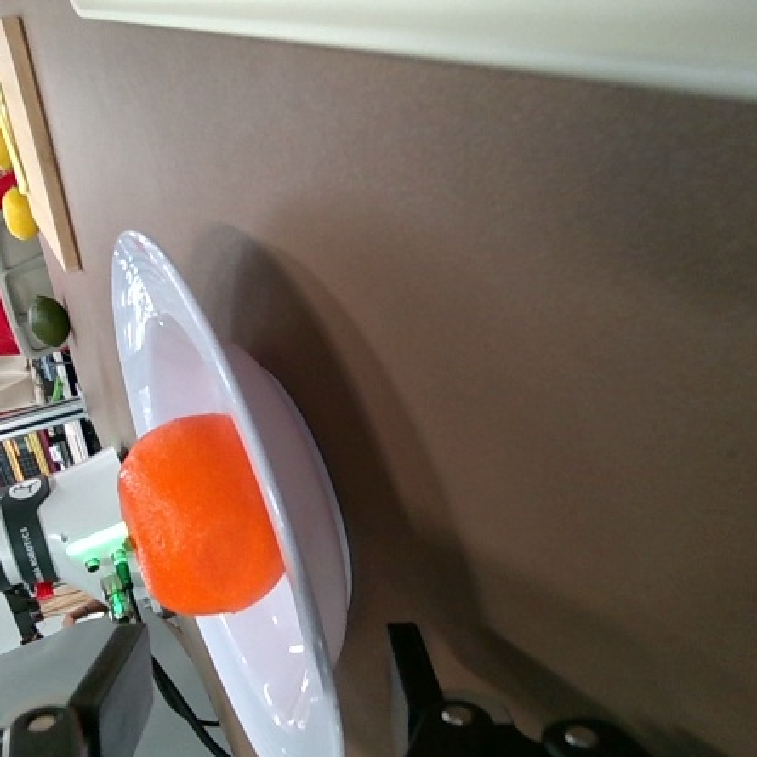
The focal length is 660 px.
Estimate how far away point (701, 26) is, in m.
0.07
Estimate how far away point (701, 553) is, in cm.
9.2
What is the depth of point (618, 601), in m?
0.11
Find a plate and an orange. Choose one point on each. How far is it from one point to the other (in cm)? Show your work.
Plate: pixel (274, 650), depth ≈ 26.8 cm
Orange: pixel (194, 511), depth ≈ 20.5 cm
Gap across the image ≈ 7.0 cm
Depth gap = 26.8 - 20.5 = 6.3 cm
Distance = sqrt(gap across the image^2 + depth gap^2) = sqrt(7.0^2 + 6.3^2) = 9.4 cm
